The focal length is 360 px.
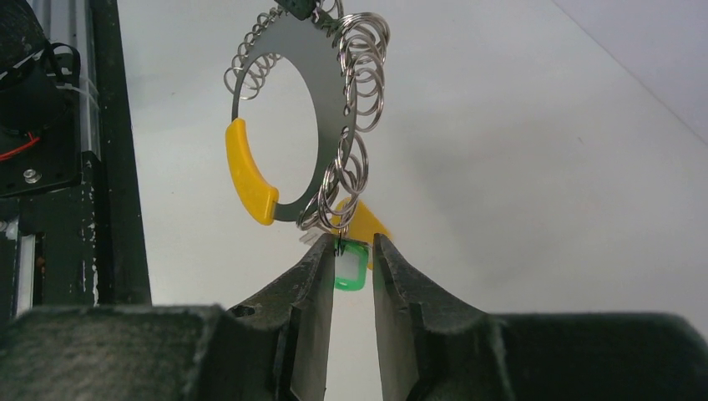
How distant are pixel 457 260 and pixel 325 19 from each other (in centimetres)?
28.0

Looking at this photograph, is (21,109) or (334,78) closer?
(334,78)

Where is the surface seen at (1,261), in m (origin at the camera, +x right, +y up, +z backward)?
(-0.308, -0.053, -0.308)

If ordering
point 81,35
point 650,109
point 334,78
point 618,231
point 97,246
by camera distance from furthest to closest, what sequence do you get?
point 650,109 → point 81,35 → point 618,231 → point 97,246 → point 334,78

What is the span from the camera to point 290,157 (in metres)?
0.403

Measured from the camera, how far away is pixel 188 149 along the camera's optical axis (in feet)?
1.295

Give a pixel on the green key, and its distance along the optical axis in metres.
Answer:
(351, 272), 0.142 metres

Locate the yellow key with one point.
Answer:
[361,224]

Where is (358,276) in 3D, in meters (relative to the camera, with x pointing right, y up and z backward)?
(0.000, -0.030, -0.143)

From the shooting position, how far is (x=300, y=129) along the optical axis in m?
0.426

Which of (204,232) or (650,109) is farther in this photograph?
(650,109)

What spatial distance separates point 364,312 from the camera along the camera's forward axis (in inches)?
12.73

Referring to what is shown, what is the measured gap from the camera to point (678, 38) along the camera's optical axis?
487 mm

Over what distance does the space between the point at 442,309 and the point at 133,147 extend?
422 millimetres

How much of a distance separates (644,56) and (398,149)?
16.57 inches

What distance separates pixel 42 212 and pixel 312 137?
275mm

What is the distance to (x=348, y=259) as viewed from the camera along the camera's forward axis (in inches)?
5.56

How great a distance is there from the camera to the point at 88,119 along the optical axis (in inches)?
15.74

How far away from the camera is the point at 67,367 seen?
0.031m
